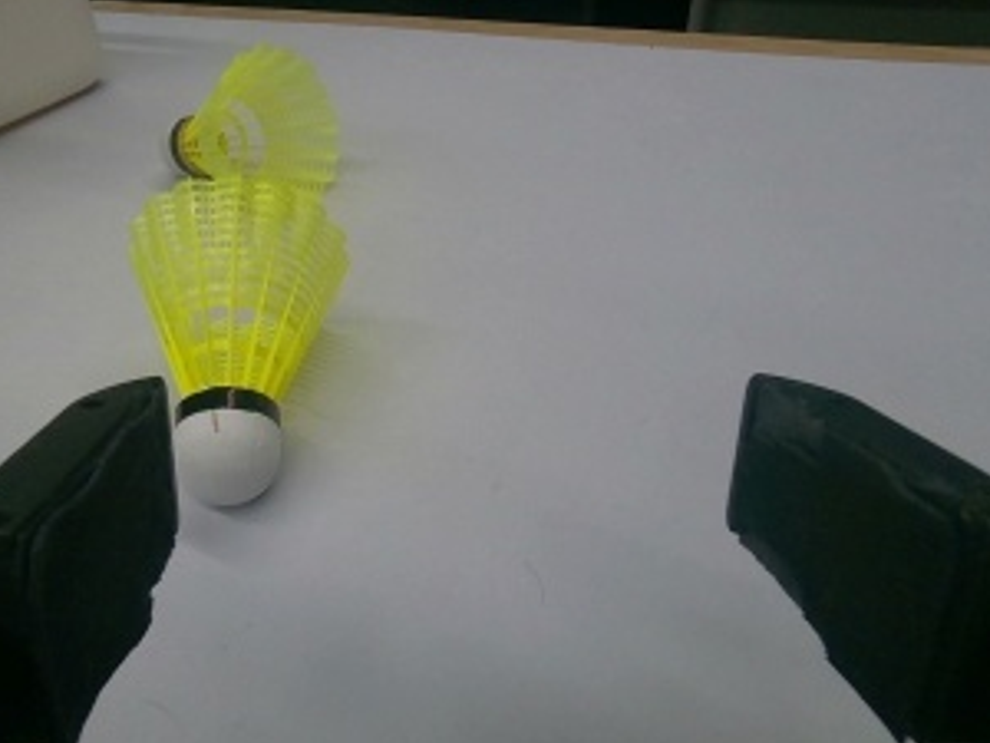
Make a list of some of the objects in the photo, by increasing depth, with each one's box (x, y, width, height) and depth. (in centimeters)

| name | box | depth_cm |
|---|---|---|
| yellow shuttlecock | [132, 178, 214, 327] | 18.8 |
| yellow shuttlecock | [168, 46, 172, 146] | 30.4 |

